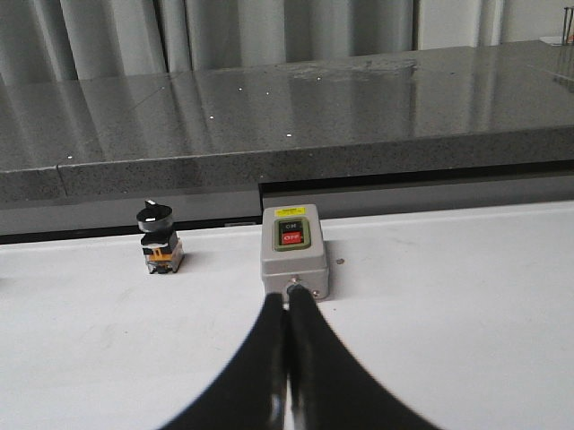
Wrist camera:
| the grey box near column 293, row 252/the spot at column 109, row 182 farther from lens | the spot at column 109, row 182 |
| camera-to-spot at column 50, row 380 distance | 14 inches |
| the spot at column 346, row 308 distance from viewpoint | 15 inches |
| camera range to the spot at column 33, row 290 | 18 inches |
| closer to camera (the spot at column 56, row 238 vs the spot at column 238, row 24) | the spot at column 56, row 238 |
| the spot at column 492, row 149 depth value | 19 inches |
